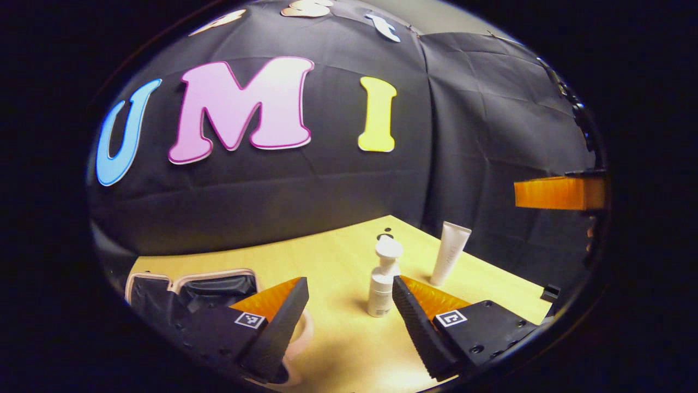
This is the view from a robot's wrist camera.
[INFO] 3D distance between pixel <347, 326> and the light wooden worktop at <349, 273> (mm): 167
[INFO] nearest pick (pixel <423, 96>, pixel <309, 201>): pixel <309, 201>
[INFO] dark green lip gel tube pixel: Not found.
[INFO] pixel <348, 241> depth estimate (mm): 537
